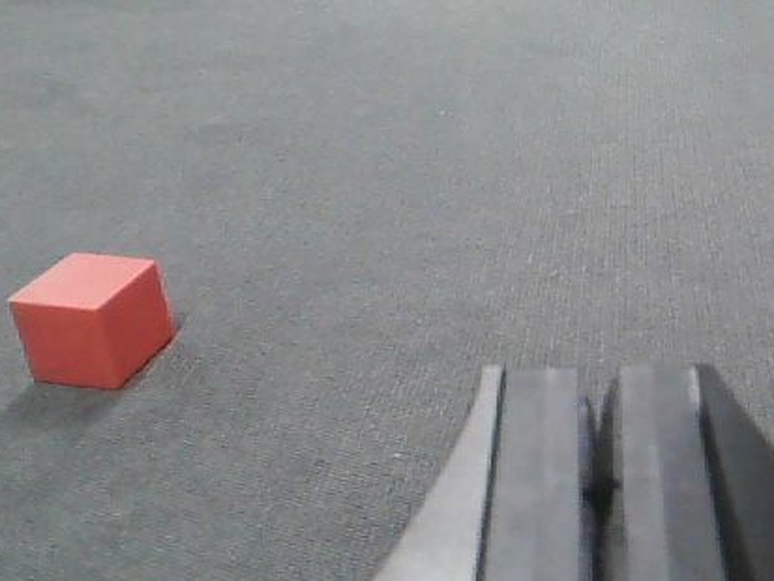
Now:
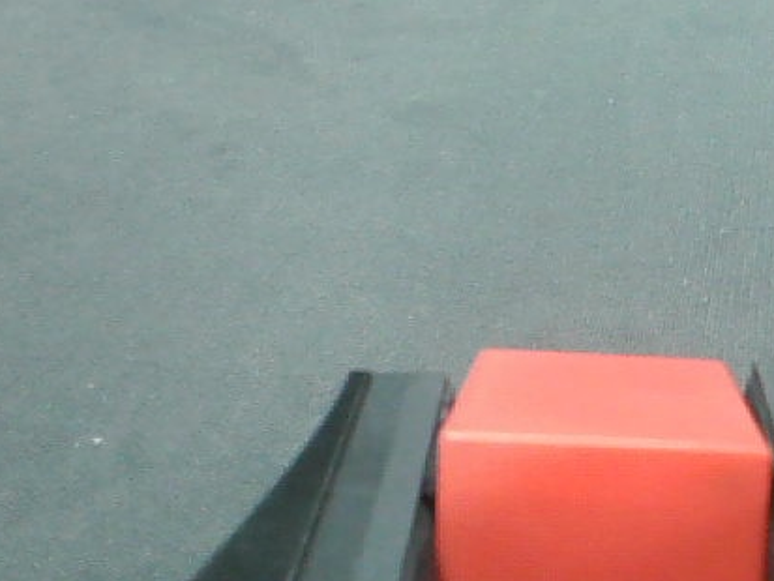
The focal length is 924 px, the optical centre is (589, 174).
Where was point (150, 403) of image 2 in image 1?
out of view
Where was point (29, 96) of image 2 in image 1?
out of view
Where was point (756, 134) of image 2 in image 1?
[600, 131]
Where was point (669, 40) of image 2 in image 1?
[504, 63]
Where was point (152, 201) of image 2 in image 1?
out of view
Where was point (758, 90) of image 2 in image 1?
[599, 97]
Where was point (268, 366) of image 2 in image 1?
out of view
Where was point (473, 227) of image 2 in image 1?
[276, 228]
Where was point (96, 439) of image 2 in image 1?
out of view
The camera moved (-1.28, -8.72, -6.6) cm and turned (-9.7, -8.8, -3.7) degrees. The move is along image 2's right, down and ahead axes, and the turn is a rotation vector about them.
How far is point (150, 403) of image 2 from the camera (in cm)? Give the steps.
Same point in image 1: out of view, so can't triangulate
Depth ~ 41.8 cm
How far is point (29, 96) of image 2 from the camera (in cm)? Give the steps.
Same point in image 1: out of view, so can't triangulate
Depth ~ 64.6 cm
